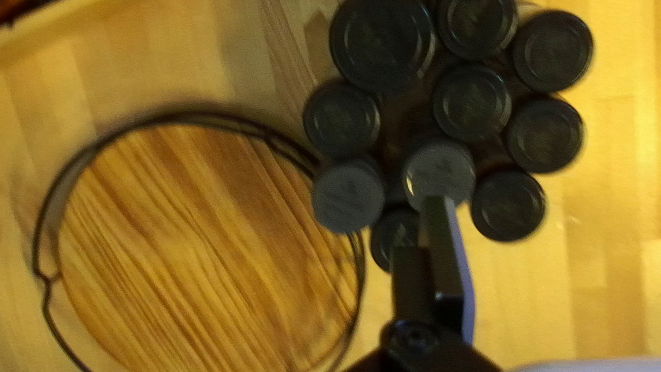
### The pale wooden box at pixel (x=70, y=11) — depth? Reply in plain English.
Maybe 37.1 centimetres.

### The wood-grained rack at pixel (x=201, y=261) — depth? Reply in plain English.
Maybe 48.3 centimetres.

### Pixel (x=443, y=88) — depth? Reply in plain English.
Maybe 34.2 centimetres.

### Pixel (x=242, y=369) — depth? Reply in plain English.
Maybe 50.9 centimetres.

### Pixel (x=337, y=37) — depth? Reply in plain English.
Maybe 32.3 centimetres.

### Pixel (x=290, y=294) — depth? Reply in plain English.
Maybe 48.3 centimetres.

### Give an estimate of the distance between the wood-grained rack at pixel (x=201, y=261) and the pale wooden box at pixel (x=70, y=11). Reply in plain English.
The distance is about 20.0 centimetres.

